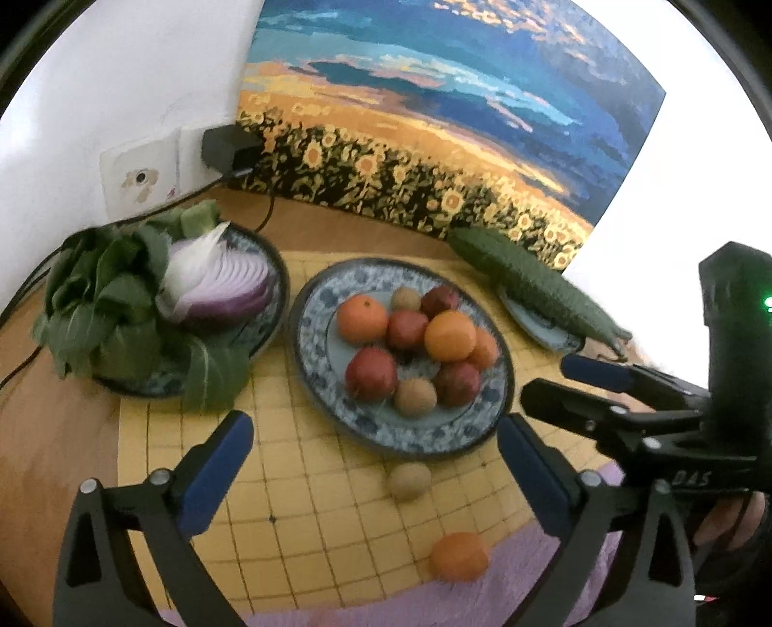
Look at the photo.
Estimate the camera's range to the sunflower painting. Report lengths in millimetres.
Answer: 254
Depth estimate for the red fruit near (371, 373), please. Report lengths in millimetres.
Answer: 167
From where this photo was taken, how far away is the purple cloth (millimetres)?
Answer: 131
